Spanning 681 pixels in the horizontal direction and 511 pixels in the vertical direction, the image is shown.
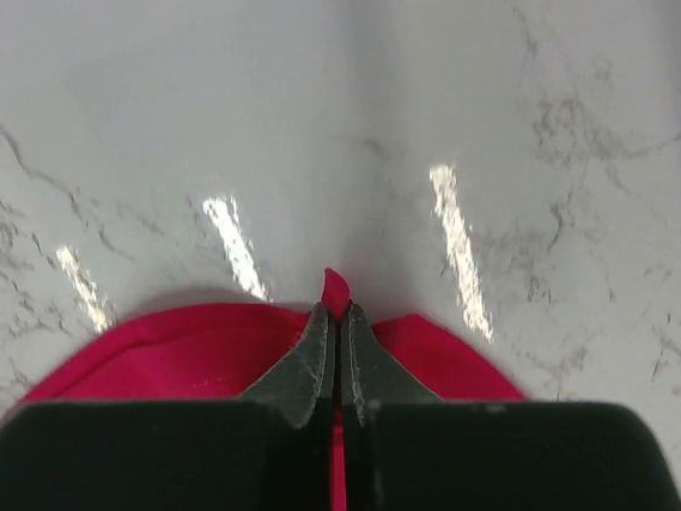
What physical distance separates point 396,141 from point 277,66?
0.130 feet

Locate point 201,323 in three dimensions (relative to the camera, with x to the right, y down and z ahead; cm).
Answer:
(-4.6, 2.3, 15.7)

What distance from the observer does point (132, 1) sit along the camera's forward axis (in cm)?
12.6

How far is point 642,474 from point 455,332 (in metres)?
0.127

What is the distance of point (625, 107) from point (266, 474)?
138 millimetres

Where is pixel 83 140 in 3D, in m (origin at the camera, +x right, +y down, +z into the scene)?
(-0.077, -0.035, 0.140)

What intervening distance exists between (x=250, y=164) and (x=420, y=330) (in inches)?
2.97

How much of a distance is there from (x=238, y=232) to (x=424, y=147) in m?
0.062

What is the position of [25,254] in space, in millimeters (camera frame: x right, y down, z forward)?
(-104, 0, 154)

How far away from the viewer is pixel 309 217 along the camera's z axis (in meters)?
0.145

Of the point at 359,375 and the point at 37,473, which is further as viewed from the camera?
the point at 359,375

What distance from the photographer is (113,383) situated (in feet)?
0.534

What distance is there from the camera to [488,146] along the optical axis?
0.440ft

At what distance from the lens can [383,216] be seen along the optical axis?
143 mm

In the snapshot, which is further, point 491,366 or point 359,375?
point 491,366

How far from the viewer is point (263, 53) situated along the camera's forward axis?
128 millimetres

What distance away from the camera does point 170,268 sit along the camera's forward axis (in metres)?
0.153

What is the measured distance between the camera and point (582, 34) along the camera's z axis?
122mm

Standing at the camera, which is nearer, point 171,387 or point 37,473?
point 37,473

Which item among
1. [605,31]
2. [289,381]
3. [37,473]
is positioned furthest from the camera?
[605,31]

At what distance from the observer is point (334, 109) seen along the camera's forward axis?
0.133m

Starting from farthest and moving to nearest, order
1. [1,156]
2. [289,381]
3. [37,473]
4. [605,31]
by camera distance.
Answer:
1. [1,156]
2. [605,31]
3. [289,381]
4. [37,473]

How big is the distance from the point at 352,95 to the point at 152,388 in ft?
0.385
